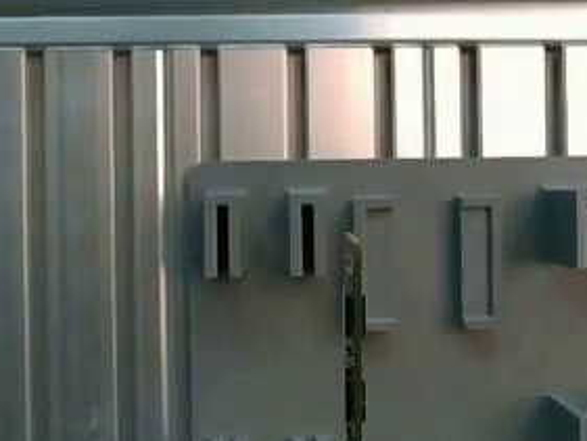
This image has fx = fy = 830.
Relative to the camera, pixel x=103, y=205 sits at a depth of three hundred seventy-four millimetres.
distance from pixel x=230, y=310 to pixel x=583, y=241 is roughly one hundred fifty-four millimetres
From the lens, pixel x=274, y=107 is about three hundred seventy-four millimetres away.
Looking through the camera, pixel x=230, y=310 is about three hundred seventy-three millimetres away.
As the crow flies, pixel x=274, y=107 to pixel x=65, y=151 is ninety-six millimetres.
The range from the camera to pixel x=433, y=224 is three hundred seventy-three millimetres.
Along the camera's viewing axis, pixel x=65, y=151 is three hundred seventy-two millimetres out.
